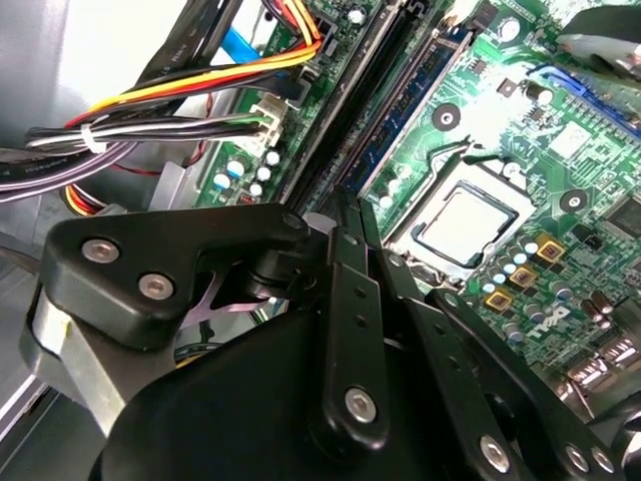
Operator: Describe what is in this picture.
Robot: A black robotic gripper is held over the inside of a computer, where a green motherboard with a processor socket sits beside bundles of coloured cables.
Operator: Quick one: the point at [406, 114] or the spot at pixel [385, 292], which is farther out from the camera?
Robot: The more distant is the point at [406, 114].
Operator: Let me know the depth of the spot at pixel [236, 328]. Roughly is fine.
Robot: I'd estimate 26cm.
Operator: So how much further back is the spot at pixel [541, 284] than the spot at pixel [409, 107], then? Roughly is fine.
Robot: I'd say 5cm.
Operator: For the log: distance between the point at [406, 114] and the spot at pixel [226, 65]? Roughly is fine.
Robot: Roughly 8cm.
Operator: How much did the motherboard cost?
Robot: The photo can't show what the motherboard cost.
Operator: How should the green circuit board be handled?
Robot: Gently, by its edges
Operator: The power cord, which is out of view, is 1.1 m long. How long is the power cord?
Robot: The power cord is 1.1 m long.
